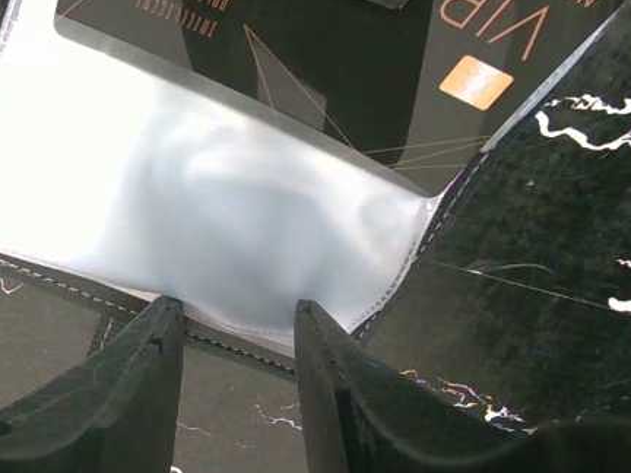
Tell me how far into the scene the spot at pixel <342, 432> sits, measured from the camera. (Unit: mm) 76
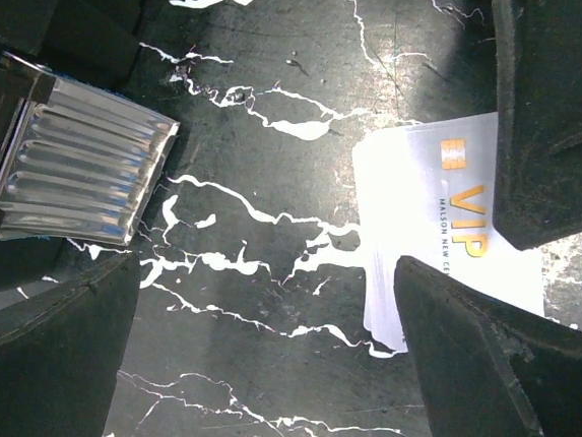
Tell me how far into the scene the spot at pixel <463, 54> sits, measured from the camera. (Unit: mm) 184
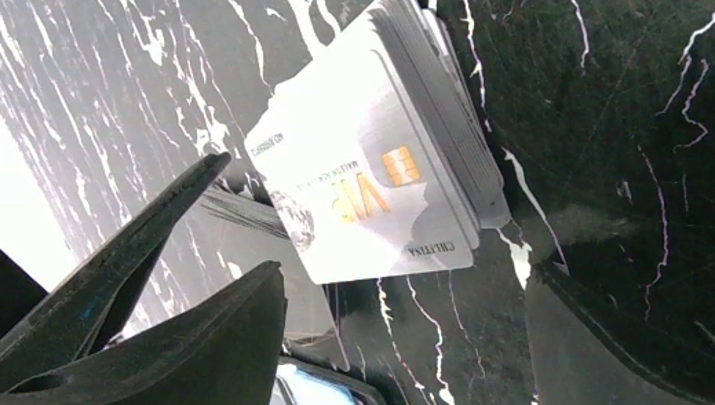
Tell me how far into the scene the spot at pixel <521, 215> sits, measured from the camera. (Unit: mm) 144
